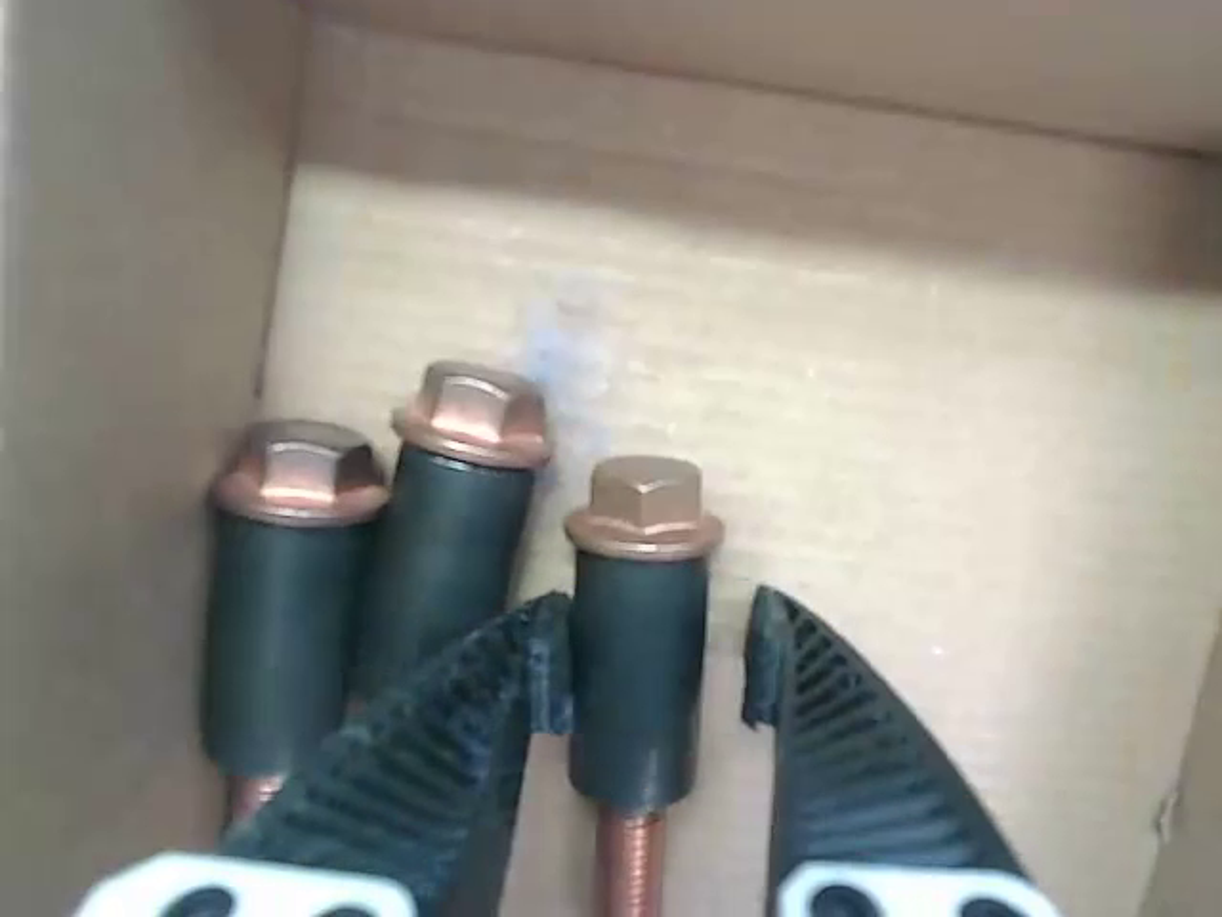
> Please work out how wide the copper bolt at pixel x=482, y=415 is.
About 0.6in, judging by the image.
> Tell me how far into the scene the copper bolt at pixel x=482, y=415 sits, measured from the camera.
Roughly 3.9in.
